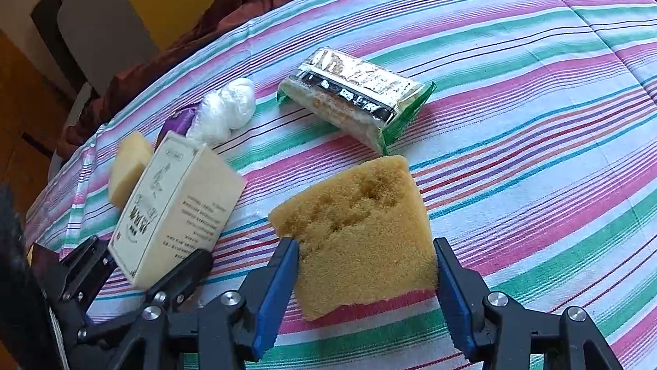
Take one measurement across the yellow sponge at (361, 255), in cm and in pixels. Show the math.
True size ≈ 5.6 cm
Endpoints: (334, 175), (377, 302)
Size in the image = sqrt((377 - 334)^2 + (302 - 175)^2) = 134 px
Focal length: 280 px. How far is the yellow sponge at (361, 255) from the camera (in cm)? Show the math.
Distance = focal length * true size / size in the image = 280 * 5.6 / 134 = 11.7 cm
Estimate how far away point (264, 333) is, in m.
0.066
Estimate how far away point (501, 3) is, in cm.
21.2
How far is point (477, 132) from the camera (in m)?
0.160
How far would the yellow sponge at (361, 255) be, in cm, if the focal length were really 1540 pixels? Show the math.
Distance = focal length * true size / size in the image = 1540 * 5.6 / 134 = 64.4 cm
